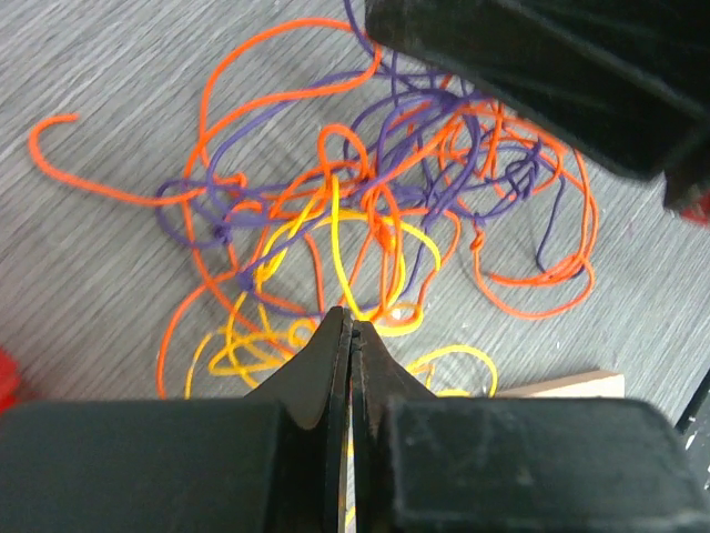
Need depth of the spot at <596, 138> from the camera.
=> 4.4 inches.
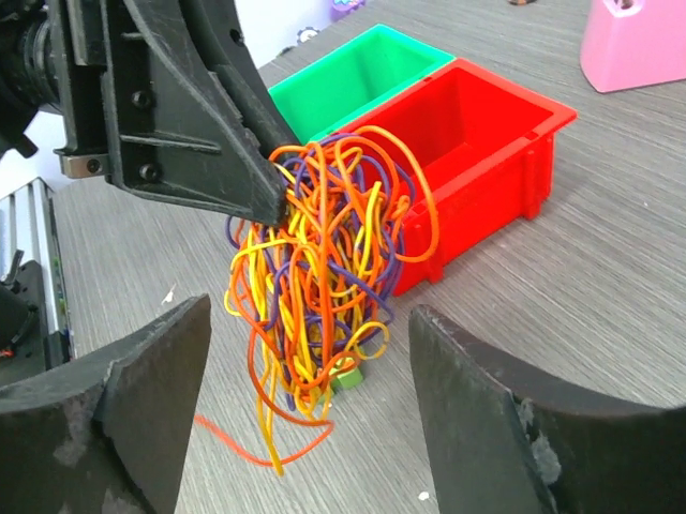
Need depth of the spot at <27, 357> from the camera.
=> 15.9 inches.
